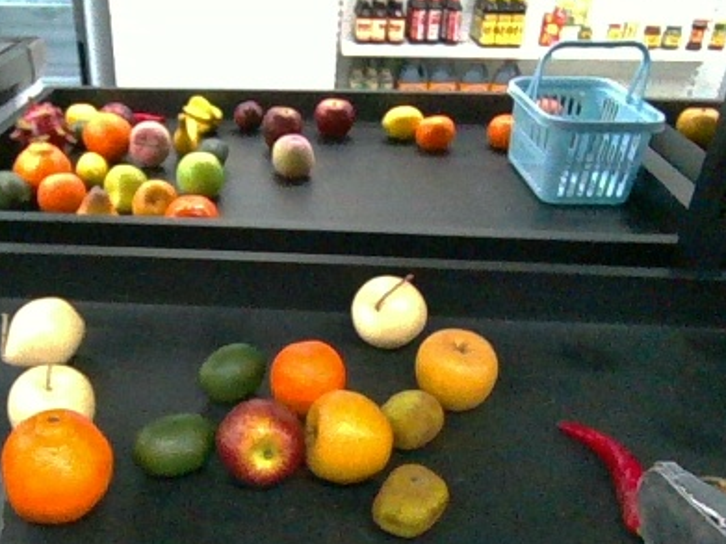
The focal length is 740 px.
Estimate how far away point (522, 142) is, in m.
1.448
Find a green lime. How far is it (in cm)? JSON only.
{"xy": [173, 444], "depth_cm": 69.5}
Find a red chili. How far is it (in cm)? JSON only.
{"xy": [622, 466], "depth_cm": 70.0}
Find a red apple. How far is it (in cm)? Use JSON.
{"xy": [260, 433], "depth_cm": 68.7}
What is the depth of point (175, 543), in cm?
64.2
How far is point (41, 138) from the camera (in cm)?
155.9
